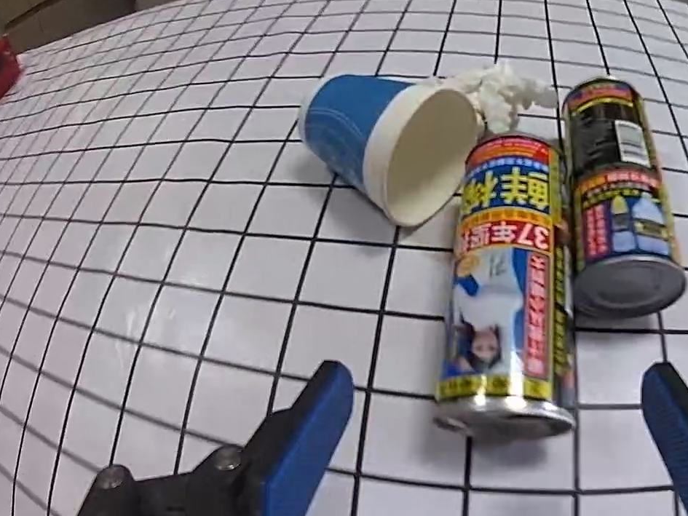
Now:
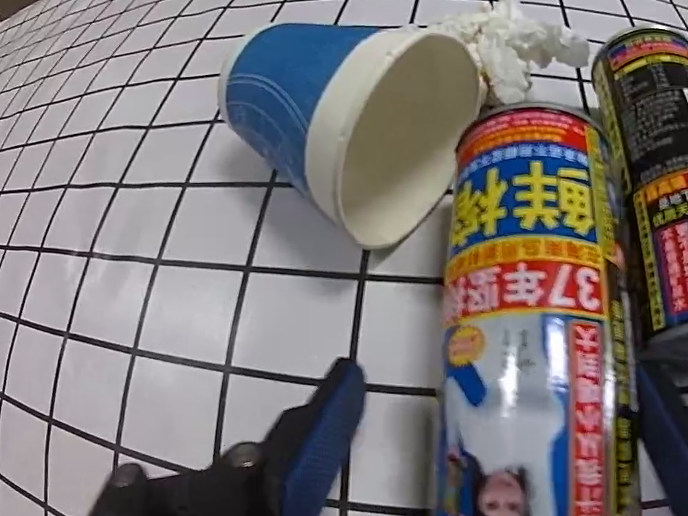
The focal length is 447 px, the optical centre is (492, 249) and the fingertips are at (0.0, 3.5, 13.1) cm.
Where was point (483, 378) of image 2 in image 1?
[476, 280]
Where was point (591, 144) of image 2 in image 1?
[552, 160]
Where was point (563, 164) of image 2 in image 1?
[533, 170]
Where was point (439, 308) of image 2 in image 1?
[448, 266]
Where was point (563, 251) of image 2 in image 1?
[528, 216]
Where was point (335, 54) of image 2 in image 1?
[383, 98]
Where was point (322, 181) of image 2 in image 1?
[373, 182]
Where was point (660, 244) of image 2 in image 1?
[585, 218]
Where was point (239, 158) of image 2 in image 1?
[309, 166]
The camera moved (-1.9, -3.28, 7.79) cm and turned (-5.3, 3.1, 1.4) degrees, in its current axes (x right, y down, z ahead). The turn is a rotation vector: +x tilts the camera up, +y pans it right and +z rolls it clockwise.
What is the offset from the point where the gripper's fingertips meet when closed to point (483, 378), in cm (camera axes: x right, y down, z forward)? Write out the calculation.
Same point in image 1: (476, 280)
Lens distortion: small
Corrected for the turn = (476, 280) rotated by (5.3, -3.1, -1.4) degrees = (452, 239)
Parallax in y = 239 - 378 = -139 px
Pixels from centre = 239 - 249 = -10 px
Depth = (focal length · move down - pixels from centre · move ahead) / parallax = (447 · (-3.28) - (-10) · 7.79) / (-139) = (-1466.16 - (-77.9)) / (-139) = -1388.26 / (-139) = 10.0 cm
Right of the camera = (x - centre x) · depth / focal length = (483 - 492) · 10.0 / 447 = -0.2 cm
Down from the camera = (y - centre y) · depth / focal length = (378 - 249) · 10.0 / 447 = 2.9 cm
From the fingertips = (right, down, depth) - fingertips = (-0.2, 2.9, 10.0) - (0.0, 3.5, 13.1) = (-0.2, -0.6, -3.1) cm
Would the fingertips close on that exact spot? maybe
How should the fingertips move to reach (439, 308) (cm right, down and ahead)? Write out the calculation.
Same point in image 1: (448, 266)
Lens distortion: small
Corrected for the turn = (448, 266) rotated by (5.3, -3.1, -1.4) degrees = (423, 226)
Parallax in y = 226 - 308 = -82 px
Pixels from centre = 226 - 249 = -23 px
Depth = (focal length · move down - pixels from centre · move ahead) / parallax = (447 · (-3.28) - (-23) · 7.79) / (-82) = (-1466.16 - (-179.17)) / (-82) = -1286.99 / (-82) = 15.7 cm
Right of the camera = (x - centre x) · depth / focal length = (439 - 492) · 15.7 / 447 = -1.9 cm
Down from the camera = (y - centre y) · depth / focal length = (308 - 249) · 15.7 / 447 = 2.1 cm
From the fingertips = (right, down, depth) - fingertips = (-1.9, 2.1, 15.7) - (0.0, 3.5, 13.1) = (-1.9, -1.4, 2.6) cm
Would the fingertips close on that exact spot? no
